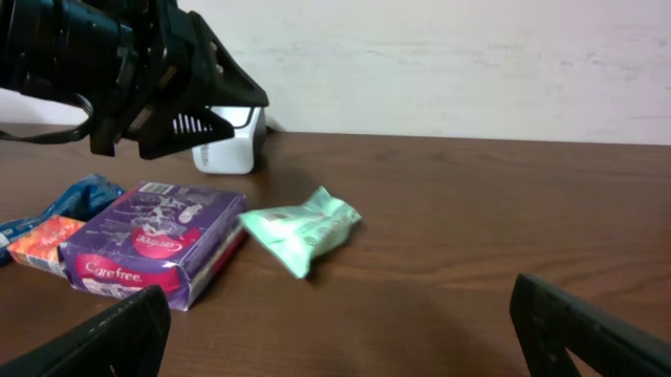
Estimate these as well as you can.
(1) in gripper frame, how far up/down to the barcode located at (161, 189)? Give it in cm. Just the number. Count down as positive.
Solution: 7.5
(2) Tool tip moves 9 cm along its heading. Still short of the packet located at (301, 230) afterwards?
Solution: yes
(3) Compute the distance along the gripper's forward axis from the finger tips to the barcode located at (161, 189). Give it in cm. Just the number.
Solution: 24.2
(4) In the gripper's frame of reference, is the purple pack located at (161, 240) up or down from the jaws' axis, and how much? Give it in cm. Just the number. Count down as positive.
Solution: 8.5
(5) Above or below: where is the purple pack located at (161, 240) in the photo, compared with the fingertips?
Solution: above
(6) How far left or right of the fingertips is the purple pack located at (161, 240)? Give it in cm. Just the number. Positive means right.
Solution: -14.2
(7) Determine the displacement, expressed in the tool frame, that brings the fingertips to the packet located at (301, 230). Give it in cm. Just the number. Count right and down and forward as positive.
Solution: (-3.0, 9.6, 19.7)
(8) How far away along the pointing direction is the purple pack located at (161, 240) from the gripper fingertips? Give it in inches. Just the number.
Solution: 6.4
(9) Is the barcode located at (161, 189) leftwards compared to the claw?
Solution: yes
